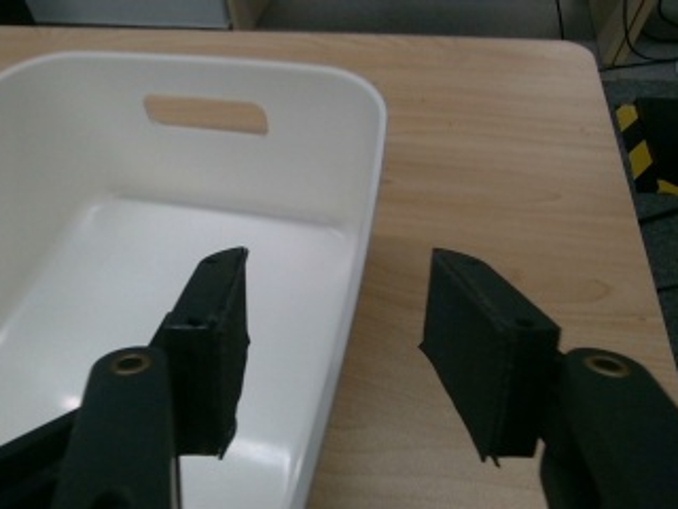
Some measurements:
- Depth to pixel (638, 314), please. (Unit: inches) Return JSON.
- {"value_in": 9.2}
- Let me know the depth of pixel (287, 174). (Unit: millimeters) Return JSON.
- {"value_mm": 256}
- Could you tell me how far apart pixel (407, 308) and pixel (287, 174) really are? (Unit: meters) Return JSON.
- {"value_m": 0.098}
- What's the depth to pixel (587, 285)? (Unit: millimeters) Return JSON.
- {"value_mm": 245}
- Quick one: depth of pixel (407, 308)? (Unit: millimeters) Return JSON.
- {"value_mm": 238}
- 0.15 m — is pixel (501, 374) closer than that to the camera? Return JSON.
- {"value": true}
